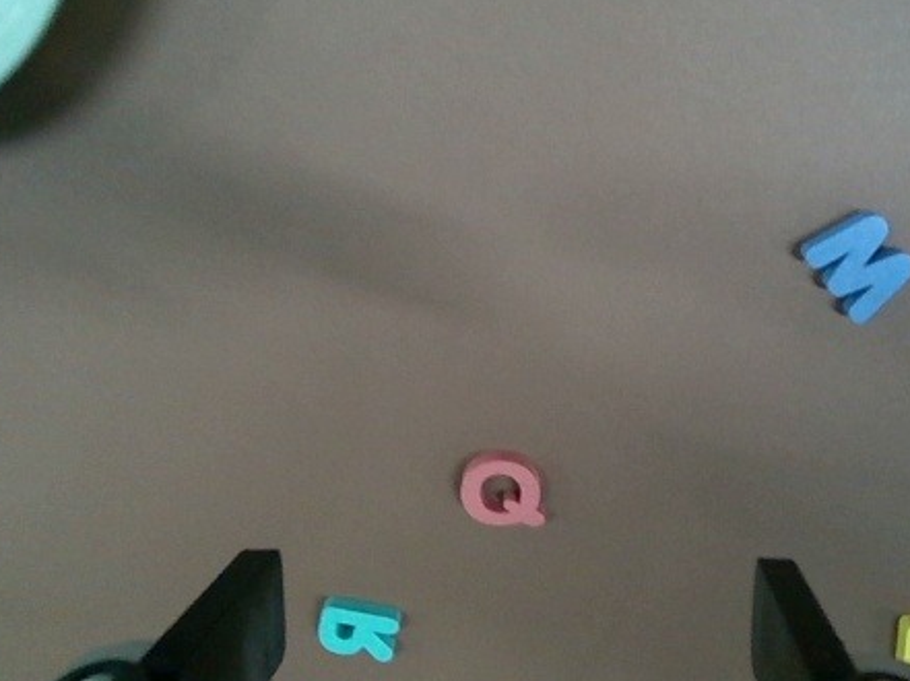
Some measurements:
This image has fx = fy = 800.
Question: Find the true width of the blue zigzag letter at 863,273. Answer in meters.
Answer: 0.028 m

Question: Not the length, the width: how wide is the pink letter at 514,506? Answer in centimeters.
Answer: 3.3 cm

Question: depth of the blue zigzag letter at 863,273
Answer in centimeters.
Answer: 30.0 cm

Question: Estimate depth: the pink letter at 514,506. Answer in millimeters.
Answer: 333 mm

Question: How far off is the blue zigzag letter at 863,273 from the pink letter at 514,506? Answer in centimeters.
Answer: 16.8 cm

